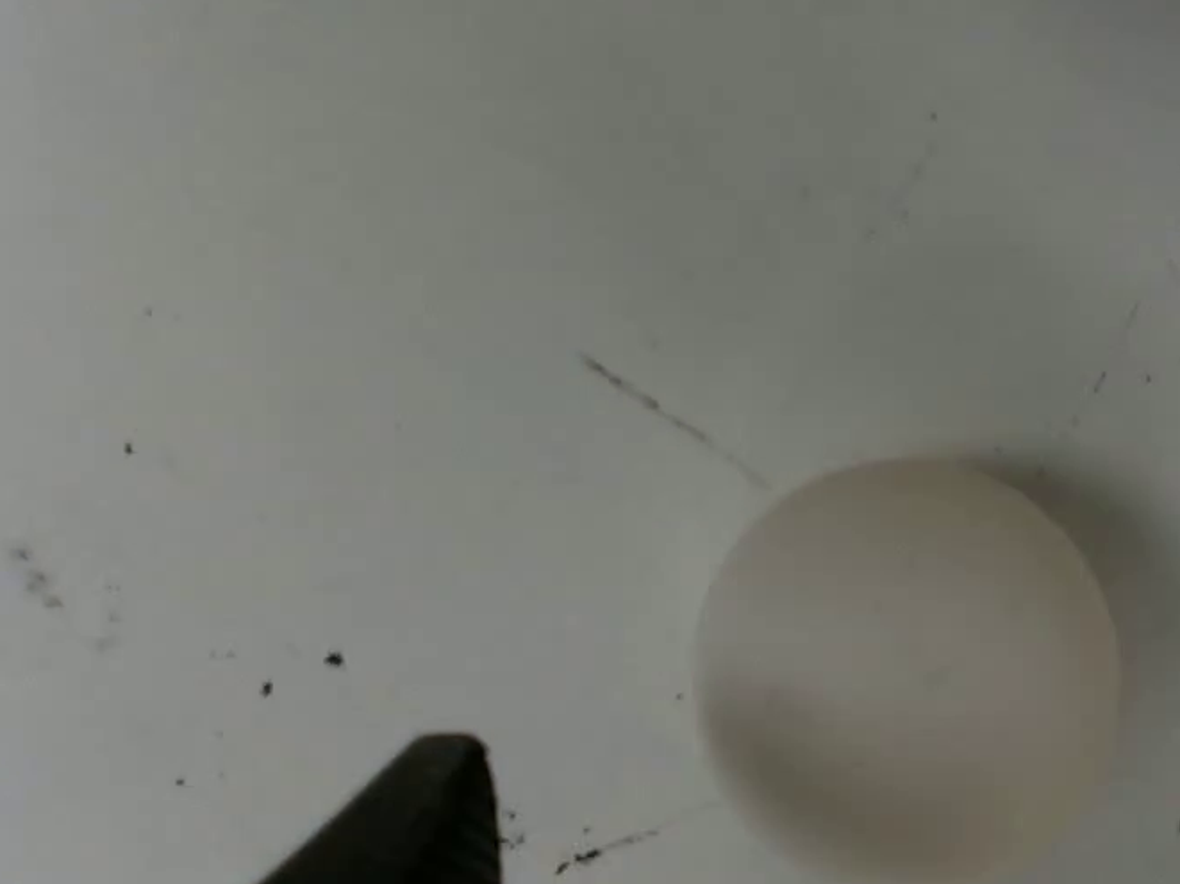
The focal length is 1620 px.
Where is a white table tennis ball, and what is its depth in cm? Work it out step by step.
Location: (904, 647)
Edge pixels: (873, 464), (942, 883)
Span in pixels = √((942 − 873)² + (883 − 464)²) = 425 px
Real span ≈ 4.8 cm
Distance from the camera = focal length × real span / span in pixels = 1620 × 4.8 / 425 = 18.3 cm
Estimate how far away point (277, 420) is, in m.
0.162
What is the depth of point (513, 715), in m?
0.170
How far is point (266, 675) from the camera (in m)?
0.166
